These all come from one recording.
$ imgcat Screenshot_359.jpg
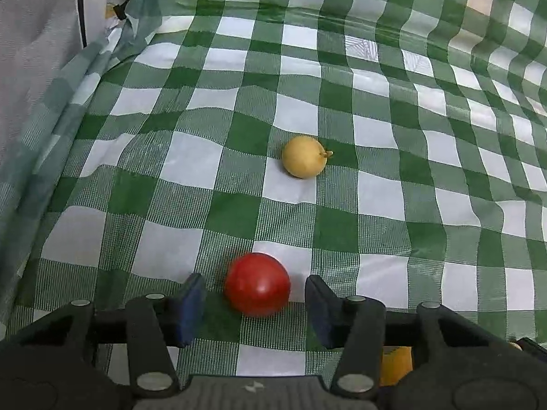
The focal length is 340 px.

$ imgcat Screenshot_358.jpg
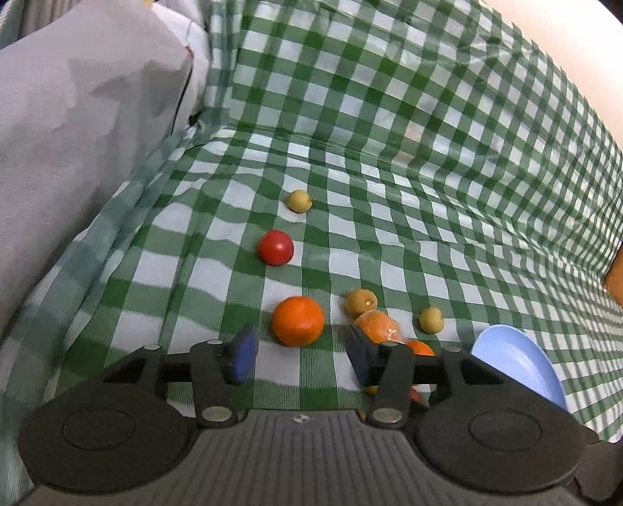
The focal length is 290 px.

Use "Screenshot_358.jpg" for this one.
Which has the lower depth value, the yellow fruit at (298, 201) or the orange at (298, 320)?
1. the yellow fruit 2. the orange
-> 2
